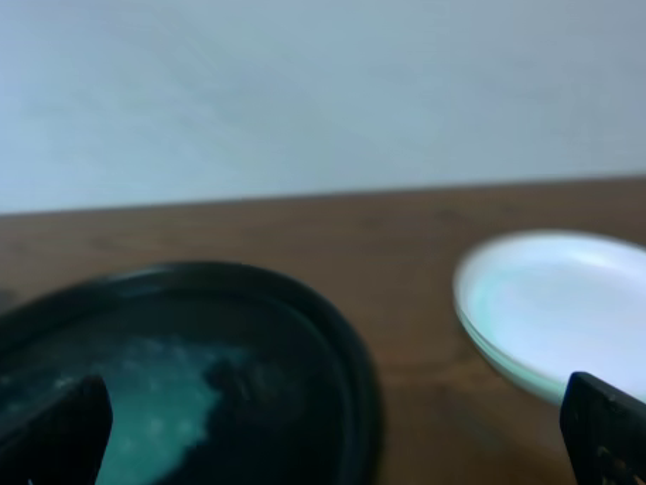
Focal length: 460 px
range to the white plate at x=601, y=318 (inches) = 14
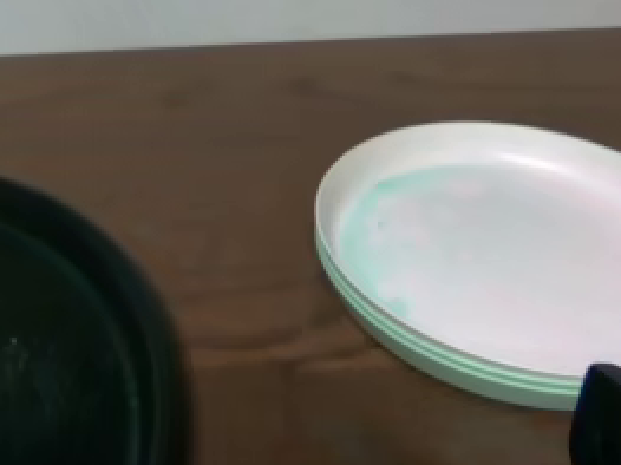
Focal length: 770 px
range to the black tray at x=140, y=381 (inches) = 12
